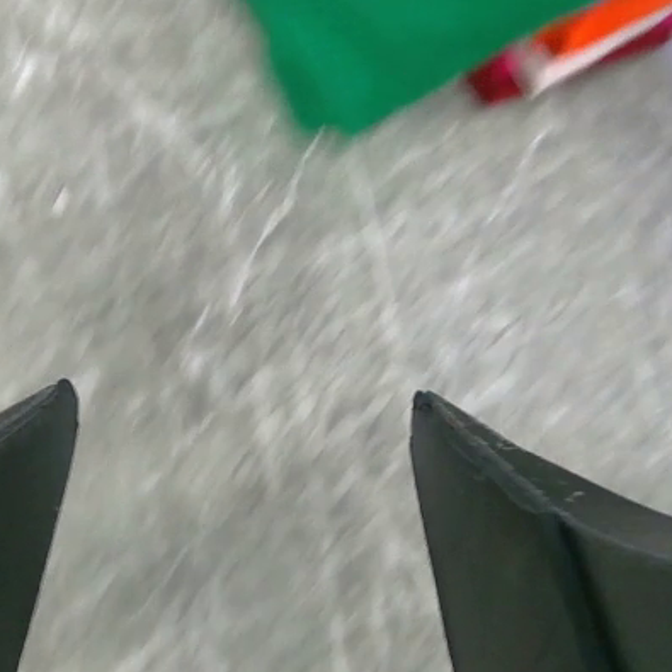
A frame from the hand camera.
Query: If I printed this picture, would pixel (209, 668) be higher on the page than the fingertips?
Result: no
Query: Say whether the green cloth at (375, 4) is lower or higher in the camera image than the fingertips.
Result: higher
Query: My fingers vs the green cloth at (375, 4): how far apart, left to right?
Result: 7.2 cm to the right
